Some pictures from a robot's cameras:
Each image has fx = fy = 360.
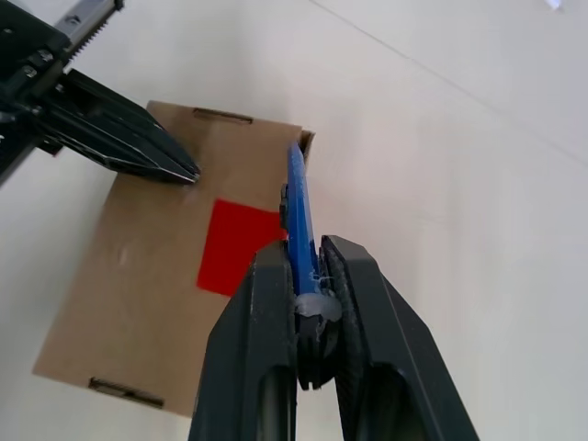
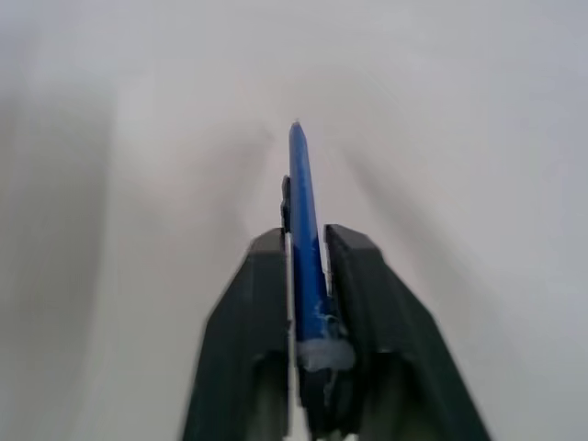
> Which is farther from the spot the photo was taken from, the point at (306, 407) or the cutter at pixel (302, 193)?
The cutter at pixel (302, 193), by depth.
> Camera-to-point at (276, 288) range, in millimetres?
It's roughly 67 mm from the lens.
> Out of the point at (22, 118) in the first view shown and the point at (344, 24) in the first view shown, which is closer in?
The point at (22, 118) in the first view shown, by the look of it.
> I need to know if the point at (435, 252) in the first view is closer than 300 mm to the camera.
yes
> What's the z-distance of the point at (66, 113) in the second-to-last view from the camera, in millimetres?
Looks like 149 mm.
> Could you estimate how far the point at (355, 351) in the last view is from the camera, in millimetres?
Maybe 63 mm.
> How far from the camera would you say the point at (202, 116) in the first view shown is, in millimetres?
176 mm from the camera.
